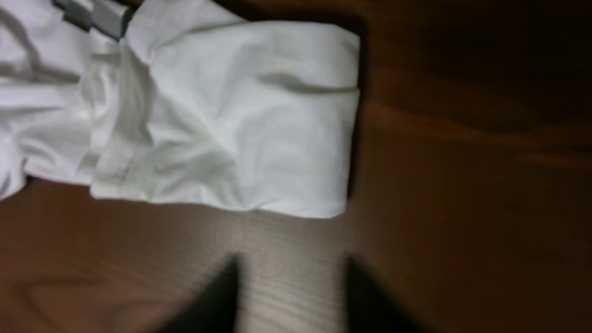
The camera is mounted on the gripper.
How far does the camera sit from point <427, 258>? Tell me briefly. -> Depth: 22.4cm.
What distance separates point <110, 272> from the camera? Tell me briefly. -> About 27.6cm from the camera.
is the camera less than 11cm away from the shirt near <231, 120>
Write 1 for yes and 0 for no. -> 0
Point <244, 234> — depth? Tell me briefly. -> Close to 24.8cm.
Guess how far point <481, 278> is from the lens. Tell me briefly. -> Around 21.9cm.
